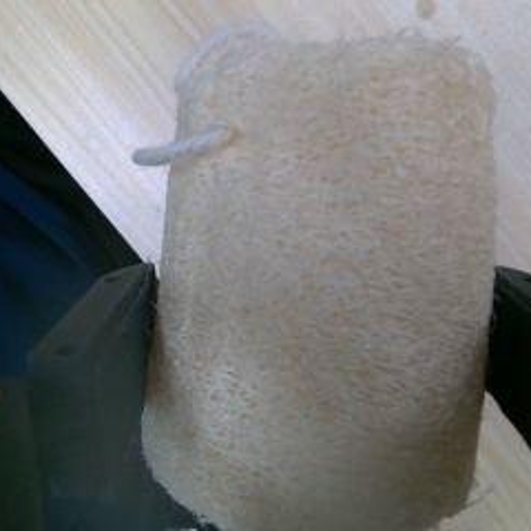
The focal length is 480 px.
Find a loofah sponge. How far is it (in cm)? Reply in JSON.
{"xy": [313, 414], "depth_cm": 6.2}
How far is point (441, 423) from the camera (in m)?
0.065
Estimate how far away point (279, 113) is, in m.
0.062
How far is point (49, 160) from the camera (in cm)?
29.9
